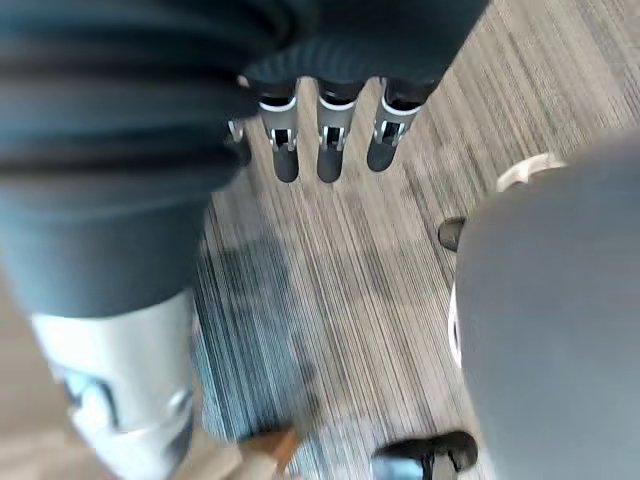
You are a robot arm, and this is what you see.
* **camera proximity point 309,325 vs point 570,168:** point 570,168
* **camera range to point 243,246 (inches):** 22.7
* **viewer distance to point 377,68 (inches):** 2.6
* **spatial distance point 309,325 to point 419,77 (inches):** 19.5
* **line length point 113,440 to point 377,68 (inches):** 5.4
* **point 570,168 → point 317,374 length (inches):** 19.0
